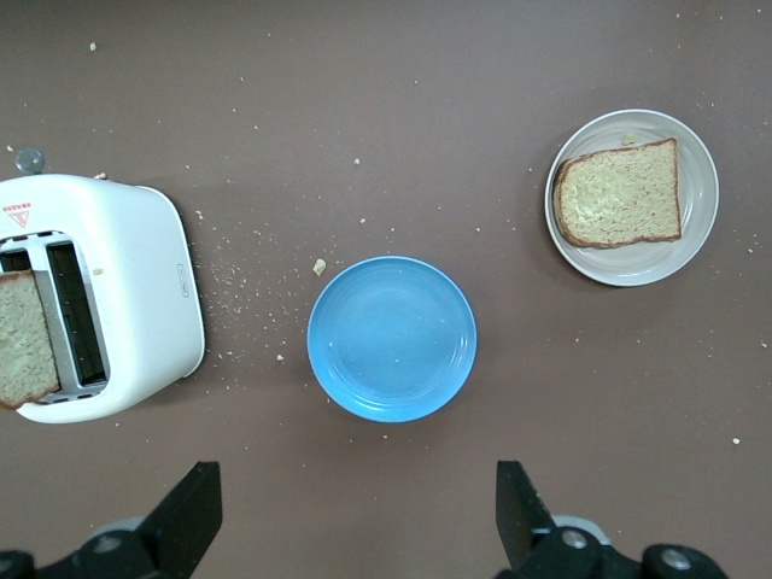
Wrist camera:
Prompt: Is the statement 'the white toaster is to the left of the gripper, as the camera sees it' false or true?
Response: true

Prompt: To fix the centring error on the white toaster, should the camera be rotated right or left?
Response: left

